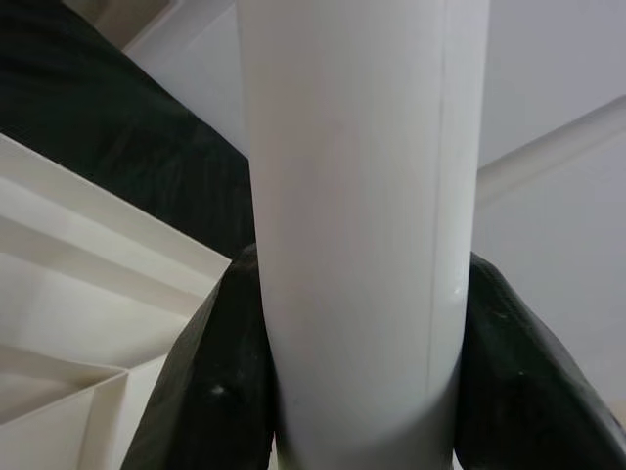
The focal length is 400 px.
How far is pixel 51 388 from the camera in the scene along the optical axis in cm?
22.1

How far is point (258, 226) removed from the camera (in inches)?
2.48

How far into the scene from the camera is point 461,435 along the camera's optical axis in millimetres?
63

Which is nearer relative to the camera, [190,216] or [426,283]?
[426,283]

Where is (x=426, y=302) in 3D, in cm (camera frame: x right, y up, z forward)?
(1.6, -1.0, 5.8)

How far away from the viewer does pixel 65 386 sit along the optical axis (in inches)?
8.97

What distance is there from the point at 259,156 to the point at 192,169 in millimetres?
451

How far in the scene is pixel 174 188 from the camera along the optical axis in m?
0.43

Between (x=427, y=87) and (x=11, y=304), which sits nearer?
(x=427, y=87)

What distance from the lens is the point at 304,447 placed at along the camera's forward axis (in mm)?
63

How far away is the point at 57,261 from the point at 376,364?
258mm

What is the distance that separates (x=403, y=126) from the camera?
54 millimetres

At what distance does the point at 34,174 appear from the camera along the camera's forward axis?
0.847 feet

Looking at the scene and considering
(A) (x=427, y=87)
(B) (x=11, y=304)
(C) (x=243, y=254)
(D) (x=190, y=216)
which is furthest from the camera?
(D) (x=190, y=216)

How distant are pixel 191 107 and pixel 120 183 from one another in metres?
0.19

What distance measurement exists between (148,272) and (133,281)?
0.049ft

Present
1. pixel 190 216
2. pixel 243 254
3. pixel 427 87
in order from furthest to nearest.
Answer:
pixel 190 216
pixel 243 254
pixel 427 87

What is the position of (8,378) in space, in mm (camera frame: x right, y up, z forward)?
(-161, -75, 206)

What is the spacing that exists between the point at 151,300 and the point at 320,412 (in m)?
0.28

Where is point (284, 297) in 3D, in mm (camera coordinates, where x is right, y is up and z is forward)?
(-5, -9, 60)

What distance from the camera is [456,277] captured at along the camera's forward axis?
0.06 meters

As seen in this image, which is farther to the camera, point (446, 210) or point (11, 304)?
point (11, 304)

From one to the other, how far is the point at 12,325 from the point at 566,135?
714 millimetres
